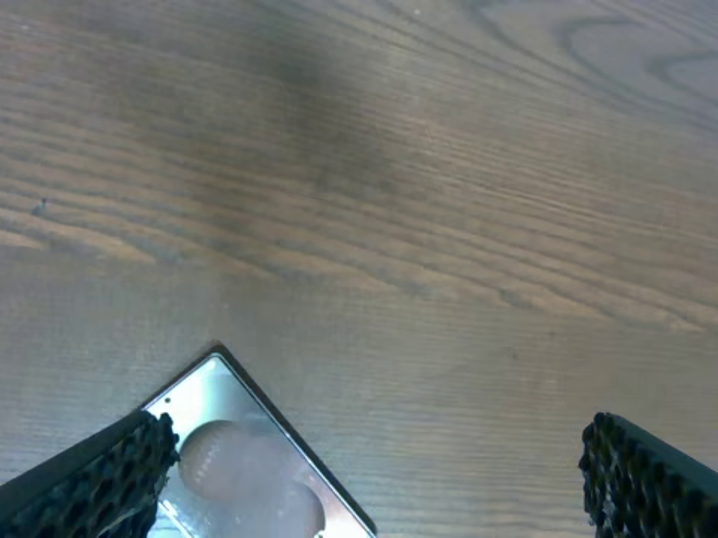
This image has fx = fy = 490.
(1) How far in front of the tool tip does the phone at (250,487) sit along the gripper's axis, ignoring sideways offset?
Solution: 13.5 cm
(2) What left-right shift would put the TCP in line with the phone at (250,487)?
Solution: 7.8 cm left
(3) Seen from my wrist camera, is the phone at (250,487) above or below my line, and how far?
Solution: 17.7 cm down
